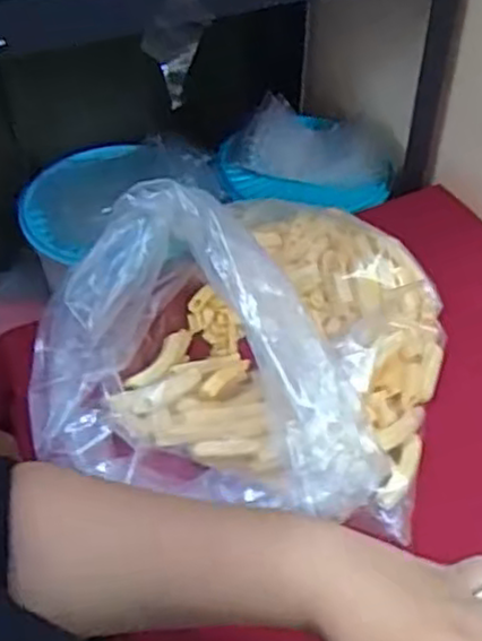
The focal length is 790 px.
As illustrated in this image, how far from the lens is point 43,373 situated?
2.016ft

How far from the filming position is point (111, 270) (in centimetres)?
60.6

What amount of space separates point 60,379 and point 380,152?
1.622ft

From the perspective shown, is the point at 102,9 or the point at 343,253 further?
the point at 343,253

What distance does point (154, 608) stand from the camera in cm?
43.3

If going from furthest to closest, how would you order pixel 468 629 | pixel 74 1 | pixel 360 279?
pixel 360 279, pixel 74 1, pixel 468 629

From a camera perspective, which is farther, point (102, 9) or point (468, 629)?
point (102, 9)

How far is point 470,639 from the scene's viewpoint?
1.326 feet

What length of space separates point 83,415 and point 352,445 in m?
0.20

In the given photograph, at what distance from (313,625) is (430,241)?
48.4 centimetres

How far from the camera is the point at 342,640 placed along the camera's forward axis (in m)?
0.41

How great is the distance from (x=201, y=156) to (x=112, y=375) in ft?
1.21

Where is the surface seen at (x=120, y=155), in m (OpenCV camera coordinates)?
(-0.137, -0.192, 0.917)

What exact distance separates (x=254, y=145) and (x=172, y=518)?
543 mm

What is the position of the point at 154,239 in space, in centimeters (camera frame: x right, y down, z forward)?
(-6.5, -6.3, 60.8)

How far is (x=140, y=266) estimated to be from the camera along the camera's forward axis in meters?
0.61

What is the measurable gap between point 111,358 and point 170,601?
221 millimetres

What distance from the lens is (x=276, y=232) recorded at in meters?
0.75

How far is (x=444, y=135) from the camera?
0.83 meters

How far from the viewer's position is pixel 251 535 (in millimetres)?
429

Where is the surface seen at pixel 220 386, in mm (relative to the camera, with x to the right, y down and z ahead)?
(-15, 51, 651)

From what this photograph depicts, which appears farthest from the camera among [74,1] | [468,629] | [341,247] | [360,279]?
[341,247]

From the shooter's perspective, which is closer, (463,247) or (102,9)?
(102,9)
